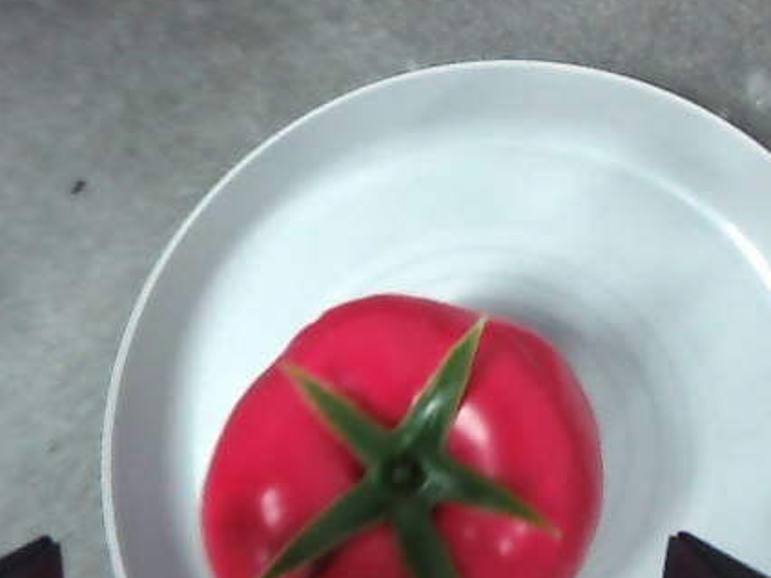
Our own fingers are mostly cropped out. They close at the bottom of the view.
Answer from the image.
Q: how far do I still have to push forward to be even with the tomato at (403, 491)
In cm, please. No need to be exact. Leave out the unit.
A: 2
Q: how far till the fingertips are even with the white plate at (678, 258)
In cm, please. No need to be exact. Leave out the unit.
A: 9
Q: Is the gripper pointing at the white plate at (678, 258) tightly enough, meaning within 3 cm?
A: no
